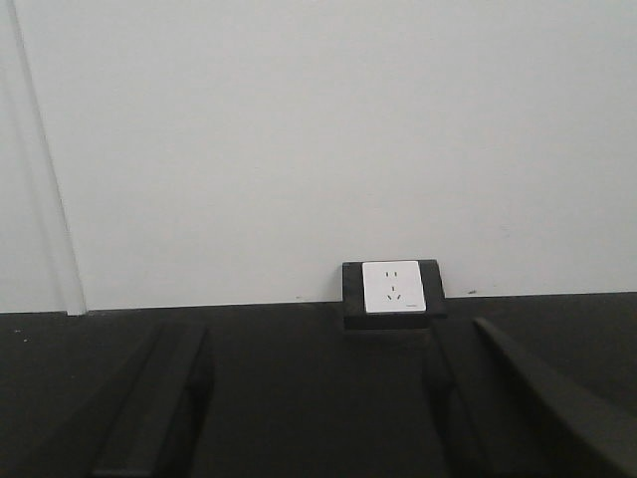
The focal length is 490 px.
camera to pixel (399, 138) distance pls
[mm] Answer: It's roughly 704 millimetres from the lens.
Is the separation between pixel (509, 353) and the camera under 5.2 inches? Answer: Yes.
